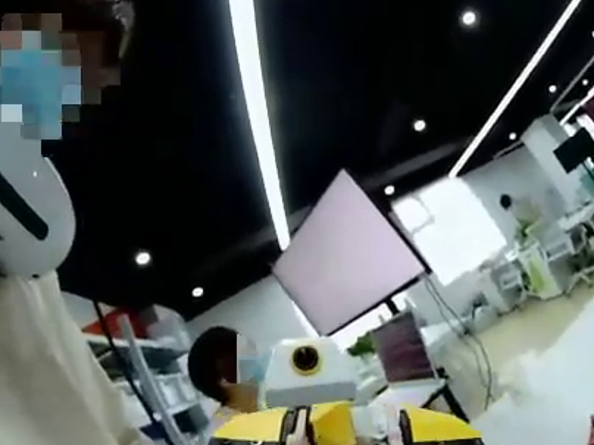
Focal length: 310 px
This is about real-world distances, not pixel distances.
| d(the spot at pixel [293, 135], the spot at pixel [253, 290]) | 2.64 m. |
| dist the spot at pixel [319, 69] to the spot at pixel [397, 428] | 2.72 m. |
| the spot at pixel [555, 300] range from camera | 2.79 m. |
| the spot at pixel [415, 435] depth from viewpoint | 0.07 m. |
| lens-to-spot at pixel [397, 428] distance | 0.08 m. |
| the spot at pixel [319, 69]/the spot at pixel [253, 290] farther from lens | The spot at pixel [253, 290]. |
| distance the spot at pixel [555, 300] to the spot at pixel [415, 435] | 4.23 m. |
